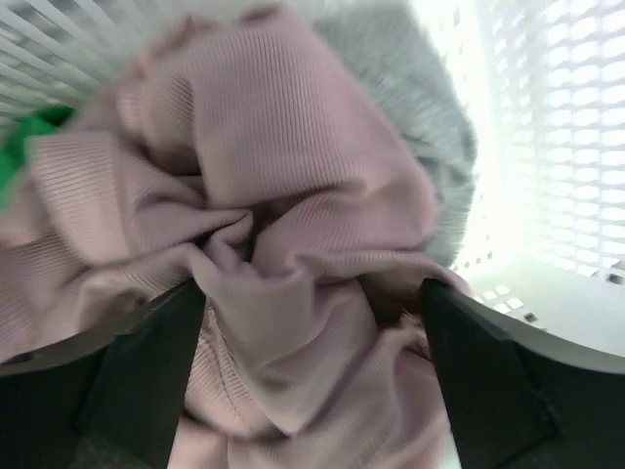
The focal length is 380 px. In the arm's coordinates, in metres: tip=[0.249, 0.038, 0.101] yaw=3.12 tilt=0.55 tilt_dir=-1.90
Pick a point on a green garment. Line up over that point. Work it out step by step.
Green garment: at (42, 122)
Spot straight below the gripper: (311, 288)
Gap right in the image ≈ -0.108 m
Gap up in the image ≈ 0.062 m
Image right, in the arm's axes = (cos(yaw), sin(yaw)) = (cos(3.12), sin(3.12)) = (-1.000, 0.022)
Image up, in the arm's axes = (-sin(yaw), cos(yaw)) = (-0.022, -1.000)
Move = gap right · image right + gap up · image up = -0.108 · (-1.000, 0.022) + 0.062 · (-0.022, -1.000) = (0.107, -0.064) m
Goal = tip + move = (0.249, 0.038) + (0.107, -0.064) = (0.356, -0.026) m
Distance to move = √(0.107² + (-0.064)²) = 0.125 m
Lined up to begin with (within 0.02 m)? 0.125 ≥ 0.02, so no
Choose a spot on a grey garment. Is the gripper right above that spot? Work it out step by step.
Grey garment: at (378, 41)
Spot straight below the gripper: (311, 288)
Gap right in the image ≈ 0.040 m
Gap up in the image ≈ 0.094 m
Image right, in the arm's axes = (cos(yaw), sin(yaw)) = (cos(3.12), sin(3.12)) = (-1.000, 0.022)
Image up, in the arm's axes = (-sin(yaw), cos(yaw)) = (-0.022, -1.000)
Move = gap right · image right + gap up · image up = 0.040 · (-1.000, 0.022) + 0.094 · (-0.022, -1.000) = (-0.042, -0.093) m
Goal = tip + move = (0.249, 0.038) + (-0.042, -0.093) = (0.207, -0.055) m
Distance to move = √((-0.042)² + (-0.093)²) = 0.102 m
Lined up (within 0.02 m)? 0.102 ≥ 0.02, so no
